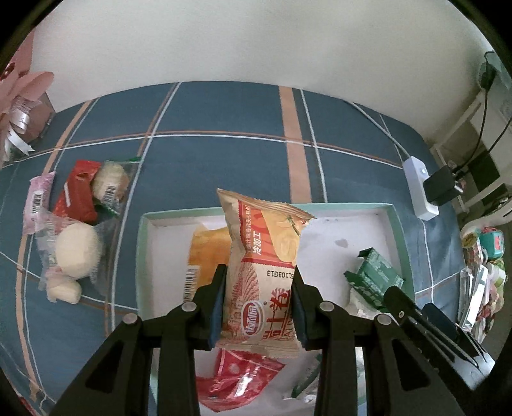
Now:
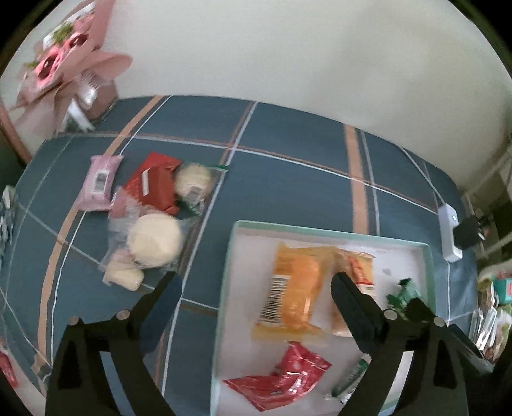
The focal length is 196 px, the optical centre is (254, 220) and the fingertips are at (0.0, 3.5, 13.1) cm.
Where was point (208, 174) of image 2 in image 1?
[120, 170]
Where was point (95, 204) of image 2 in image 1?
[36, 226]
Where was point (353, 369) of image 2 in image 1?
[311, 365]
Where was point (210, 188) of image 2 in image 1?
[126, 185]
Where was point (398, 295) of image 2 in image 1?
[358, 271]
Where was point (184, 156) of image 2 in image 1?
[105, 157]
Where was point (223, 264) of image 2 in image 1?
[135, 263]
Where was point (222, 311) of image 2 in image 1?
[141, 314]
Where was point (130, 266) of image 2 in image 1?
[62, 281]
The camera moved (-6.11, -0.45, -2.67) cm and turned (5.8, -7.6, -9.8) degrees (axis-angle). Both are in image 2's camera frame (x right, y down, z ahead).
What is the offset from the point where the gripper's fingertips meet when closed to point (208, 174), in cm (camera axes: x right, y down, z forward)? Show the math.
In image 1: (120, 170)
Lens distortion: too large to triangulate
Estimated depth ≈ 23.9 cm
Right of the camera ≈ -5.9 cm
Down from the camera ≈ -5.8 cm
From the fingertips = (right, down, depth) - fingertips = (-5.9, -5.8, 23.9) - (0.0, 3.5, 13.1) = (-5.9, -9.3, 10.8) cm
Between the fingers? no
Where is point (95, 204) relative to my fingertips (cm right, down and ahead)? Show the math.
In image 1: (36, 226)
Lens distortion: too large to triangulate
Estimated depth ≈ 20.3 cm
Right of the camera ≈ -22.0 cm
Down from the camera ≈ -2.1 cm
From the fingertips = (right, down, depth) - fingertips = (-22.0, -2.1, 20.3) - (0.0, 3.5, 13.1) = (-22.0, -5.6, 7.2) cm
Between the fingers? no
